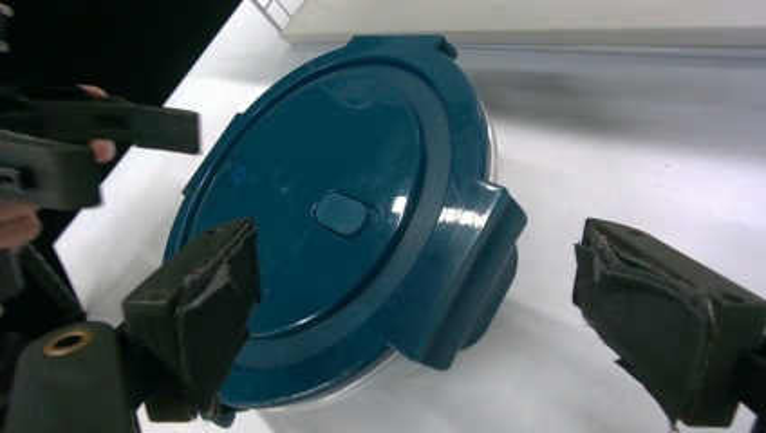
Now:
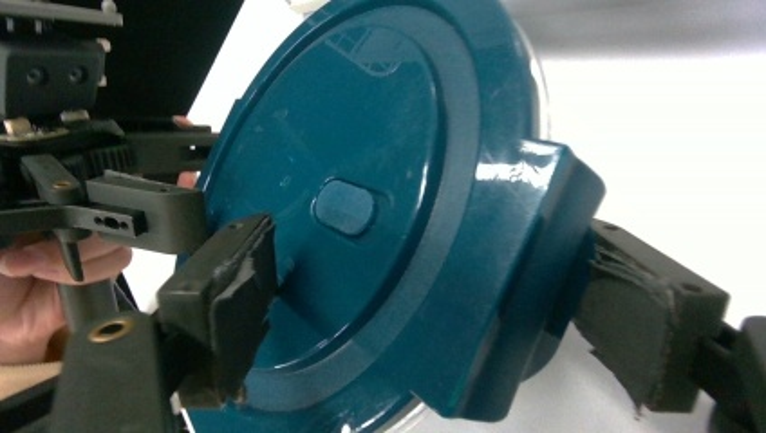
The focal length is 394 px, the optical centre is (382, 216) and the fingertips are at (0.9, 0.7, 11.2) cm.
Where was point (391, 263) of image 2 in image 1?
[375, 257]
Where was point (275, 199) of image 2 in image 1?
[276, 203]
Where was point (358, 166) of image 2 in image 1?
[355, 184]
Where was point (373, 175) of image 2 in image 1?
[366, 192]
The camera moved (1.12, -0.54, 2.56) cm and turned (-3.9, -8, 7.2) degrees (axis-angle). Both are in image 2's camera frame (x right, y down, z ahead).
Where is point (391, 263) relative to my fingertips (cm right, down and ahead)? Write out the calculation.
Same point in image 1: (375, 257)
Lens distortion: small
Without the rotation = (375, 257) rotated by (3.9, 8, -7.2) degrees = (434, 227)
Disparity in x = 434 - 391 = 43 px
Pixels from centre = 434 - 382 = 52 px
Depth = (focal length * move right - pixels from centre * move ahead) / disparity = (394 * 1.12 - 52 * 2.56) / 43 = (441.28 - 133.12) / 43 = 308.16 / 43 = 7.2 cm
Right of the camera = (x - centre x) * depth / focal length = (391 - 382) * 7.2 / 394 = 0.2 cm
Down from the camera = (y - centre y) * depth / focal length = (263 - 216) * 7.2 / 394 = 0.9 cm
Offset = (right, down, depth) - fingertips = (0.2, 0.9, 7.2) - (0.9, 0.7, 11.2) = (-0.7, 0.2, -4.0) cm
Between the fingers? maybe
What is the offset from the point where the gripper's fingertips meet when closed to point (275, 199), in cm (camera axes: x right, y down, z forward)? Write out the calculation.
Same point in image 1: (276, 203)
Lens distortion: small
Without the rotation = (276, 203) rotated by (3.9, 8, -7.2) degrees = (330, 186)
Disparity in x = 330 - 275 = 55 px
Pixels from centre = 330 - 382 = -52 px
Depth = (focal length * move right - pixels from centre * move ahead) / disparity = (394 * 1.12 - (-52) * 2.56) / 55 = (441.28 - (-133.12)) / 55 = 574.4 / 55 = 10.4 cm
Right of the camera = (x - centre x) * depth / focal length = (275 - 382) * 10.4 / 394 = -2.8 cm
Down from the camera = (y - centre y) * depth / focal length = (199 - 216) * 10.4 / 394 = -0.4 cm
Offset = (right, down, depth) - fingertips = (-2.8, -0.4, 10.4) - (0.9, 0.7, 11.2) = (-3.7, -1.1, -0.8) cm
Between the fingers? maybe
